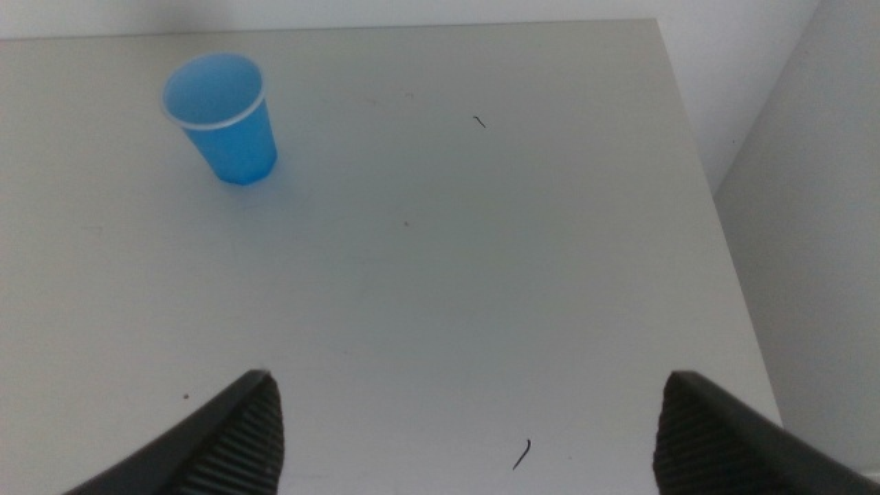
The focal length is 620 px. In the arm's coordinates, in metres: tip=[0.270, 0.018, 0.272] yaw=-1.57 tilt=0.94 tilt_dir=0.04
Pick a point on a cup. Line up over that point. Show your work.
Cup: pixel (215, 88)
Going straight down, the gripper lands: below the image
Offset right in the image ≈ -0.182 m
Offset up in the image ≈ 0.305 m
Image right, in the arm's axes = (cos(yaw), sin(yaw)) = (cos(-1.57), sin(-1.57)) = (0.001, -1.000)
Image up, in the arm's axes = (-sin(yaw), cos(yaw)) = (1.000, 0.001)
Move = offset right · image right + offset up · image up = -0.182 · (0.001, -1.000) + 0.305 · (1.000, 0.001) = (0.305, 0.182) m
New position = tip + move = (0.270, 0.018) + (0.305, 0.182) = (0.575, 0.200) m
Distance to move = √(0.305² + 0.182²) = 0.355 m
Lined up before moving (within 0.02 m)? 0.355 ≥ 0.02, so no
